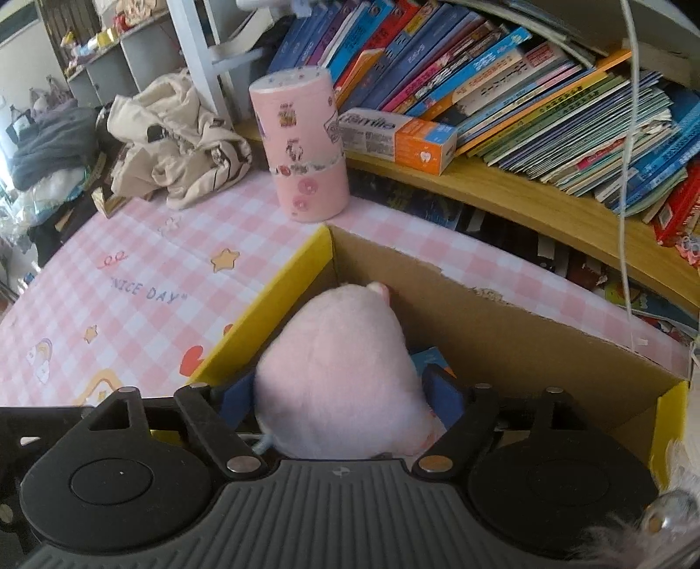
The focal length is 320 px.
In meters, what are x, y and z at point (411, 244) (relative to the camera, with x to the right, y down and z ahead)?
(0.076, -0.049, 0.329)

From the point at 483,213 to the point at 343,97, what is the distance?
0.835 ft

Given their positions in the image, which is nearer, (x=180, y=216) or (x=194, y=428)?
(x=194, y=428)

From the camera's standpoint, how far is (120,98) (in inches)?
15.09

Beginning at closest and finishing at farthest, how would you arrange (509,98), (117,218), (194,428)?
(194,428) < (509,98) < (117,218)

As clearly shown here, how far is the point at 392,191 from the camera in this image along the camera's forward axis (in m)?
0.404

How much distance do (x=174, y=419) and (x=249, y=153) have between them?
43.6 cm

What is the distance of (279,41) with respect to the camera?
1.217ft

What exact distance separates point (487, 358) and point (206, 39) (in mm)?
536

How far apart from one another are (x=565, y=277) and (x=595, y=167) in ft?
0.550

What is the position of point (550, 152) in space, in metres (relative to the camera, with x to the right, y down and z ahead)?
(0.228, -0.150, 0.274)

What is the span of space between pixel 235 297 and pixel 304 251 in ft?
0.542

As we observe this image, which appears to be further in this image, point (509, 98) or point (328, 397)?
point (509, 98)

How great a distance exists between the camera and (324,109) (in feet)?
0.901

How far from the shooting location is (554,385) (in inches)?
6.34

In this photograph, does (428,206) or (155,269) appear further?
(428,206)

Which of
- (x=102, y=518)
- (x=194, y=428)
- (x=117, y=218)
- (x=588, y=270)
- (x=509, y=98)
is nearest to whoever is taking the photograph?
(x=102, y=518)

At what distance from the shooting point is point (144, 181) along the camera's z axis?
433mm

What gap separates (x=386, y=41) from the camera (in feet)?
0.962

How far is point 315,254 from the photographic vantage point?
0.186 meters

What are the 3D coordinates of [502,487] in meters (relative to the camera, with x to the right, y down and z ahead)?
(0.029, 0.035, 0.045)

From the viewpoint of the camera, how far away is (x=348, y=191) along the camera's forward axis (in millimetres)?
368

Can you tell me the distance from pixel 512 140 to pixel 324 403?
1.128 ft
